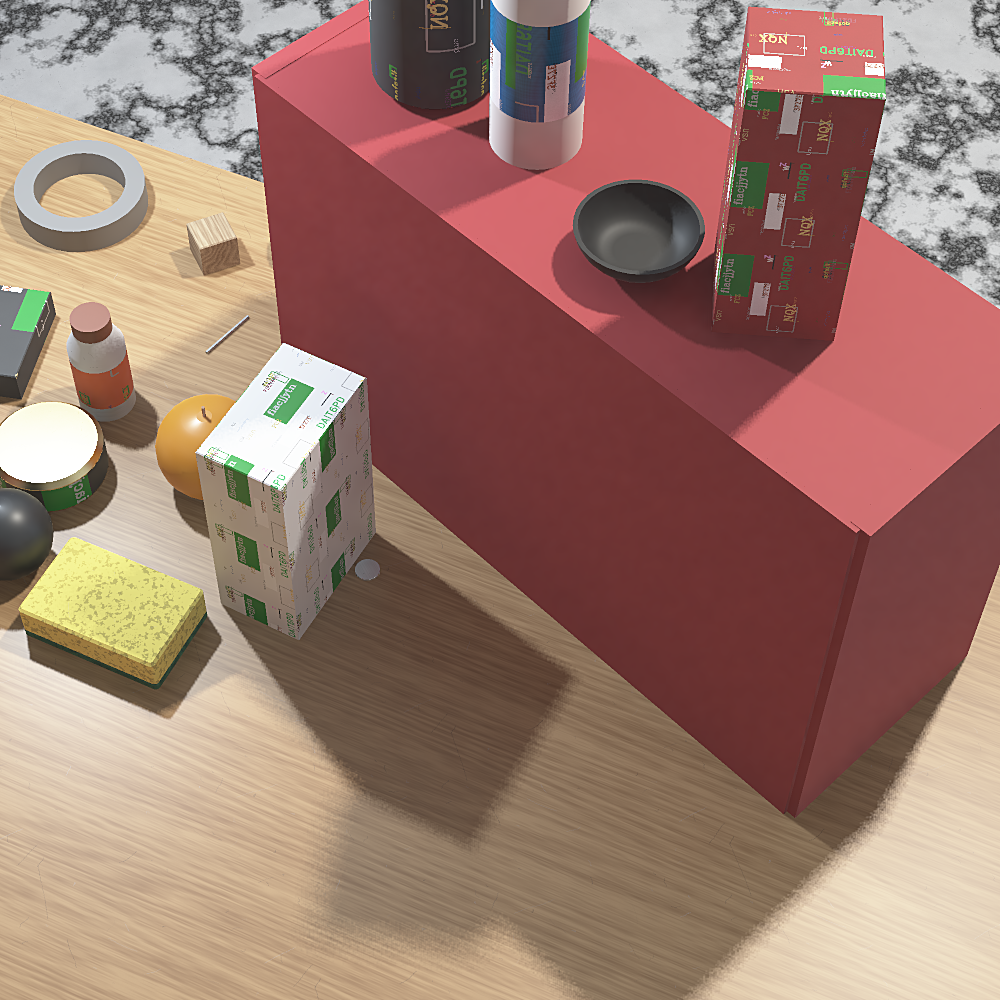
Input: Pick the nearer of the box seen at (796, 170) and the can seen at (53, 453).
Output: The box.
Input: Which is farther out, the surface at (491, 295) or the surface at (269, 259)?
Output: The surface at (269, 259).
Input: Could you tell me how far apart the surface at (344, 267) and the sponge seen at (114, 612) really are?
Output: Approx. 1.0 ft.
